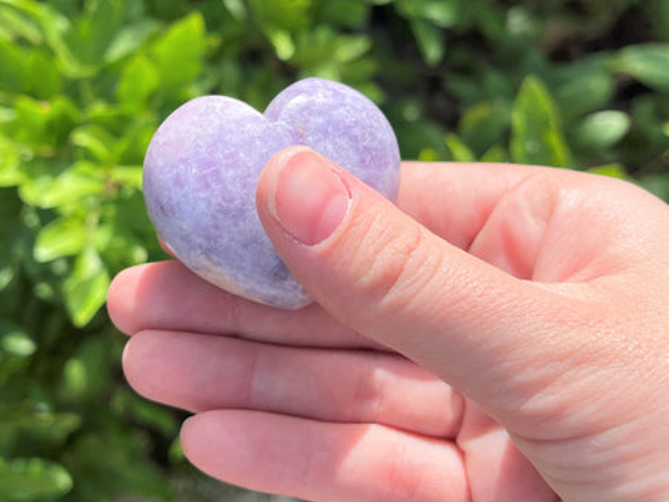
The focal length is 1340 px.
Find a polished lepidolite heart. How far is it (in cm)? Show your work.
Pixel: (232, 167)
Opposite edges: (161, 238), (371, 102)
Size in the image = √((371 − 161)² + (238 − 102)²) = 250 px
Physical size ≈ 4.7 cm
Distance from the camera = focal length × physical size / size in the image = 1340 × 4.7 / 250 = 25.2 cm
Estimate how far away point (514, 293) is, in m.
0.234
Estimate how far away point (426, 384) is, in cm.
29.0
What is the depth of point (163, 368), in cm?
28.1
